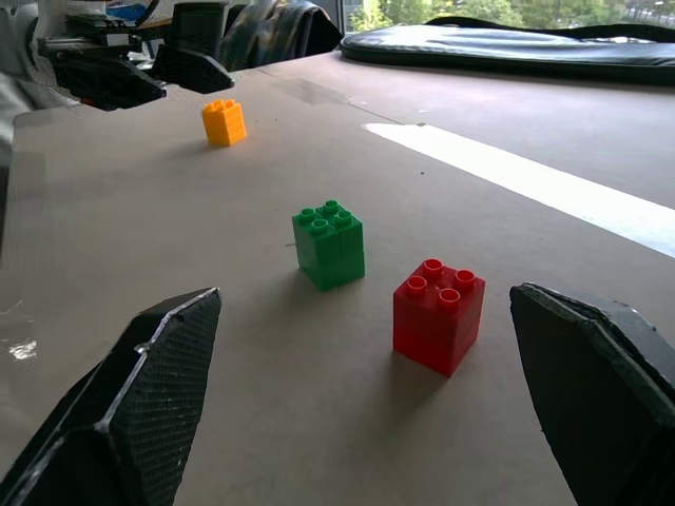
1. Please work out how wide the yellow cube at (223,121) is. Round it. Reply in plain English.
The width across the yellow cube at (223,121) works out to 4 centimeters.
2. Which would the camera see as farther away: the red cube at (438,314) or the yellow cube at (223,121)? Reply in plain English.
Ranking the red cube at (438,314) and the yellow cube at (223,121) by depth, the farther comes out as the yellow cube.
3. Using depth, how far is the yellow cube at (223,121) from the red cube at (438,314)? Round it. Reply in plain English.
The real-world distance between the yellow cube at (223,121) and the red cube at (438,314) is approximately 35 centimeters.
